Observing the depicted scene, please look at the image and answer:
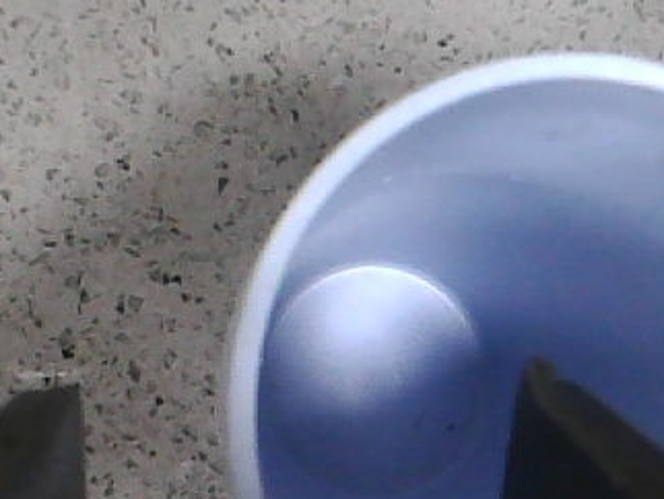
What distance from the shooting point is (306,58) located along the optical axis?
0.703ft

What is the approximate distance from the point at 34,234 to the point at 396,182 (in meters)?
0.08

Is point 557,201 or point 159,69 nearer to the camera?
point 557,201

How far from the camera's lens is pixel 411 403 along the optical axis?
210 mm

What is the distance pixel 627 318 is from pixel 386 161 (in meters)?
0.06

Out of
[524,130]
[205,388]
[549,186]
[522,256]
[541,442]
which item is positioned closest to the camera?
[541,442]

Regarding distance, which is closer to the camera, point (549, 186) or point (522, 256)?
point (549, 186)

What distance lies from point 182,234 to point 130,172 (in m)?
0.02

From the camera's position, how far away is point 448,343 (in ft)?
0.70

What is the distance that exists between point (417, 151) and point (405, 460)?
93mm

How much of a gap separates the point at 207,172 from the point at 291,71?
28 mm

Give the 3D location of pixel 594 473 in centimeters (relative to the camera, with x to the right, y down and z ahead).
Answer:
(2.4, 2.1, 9.5)

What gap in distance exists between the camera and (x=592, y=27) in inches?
8.93

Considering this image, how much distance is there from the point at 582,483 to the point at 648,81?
0.04 metres

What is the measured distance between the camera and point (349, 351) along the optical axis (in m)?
0.21

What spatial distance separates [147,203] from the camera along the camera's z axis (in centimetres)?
20.5

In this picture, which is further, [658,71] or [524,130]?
[524,130]

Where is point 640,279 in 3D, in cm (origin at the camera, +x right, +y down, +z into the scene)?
(4.7, 0.4, 15.6)

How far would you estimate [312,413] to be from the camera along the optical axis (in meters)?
0.21

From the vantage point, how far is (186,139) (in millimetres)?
208

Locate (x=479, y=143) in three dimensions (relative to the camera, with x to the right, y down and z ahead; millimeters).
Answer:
(20, -15, 138)

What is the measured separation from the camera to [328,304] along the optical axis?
0.21 meters

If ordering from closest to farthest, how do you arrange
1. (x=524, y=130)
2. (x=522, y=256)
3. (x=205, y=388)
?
(x=524, y=130) → (x=522, y=256) → (x=205, y=388)
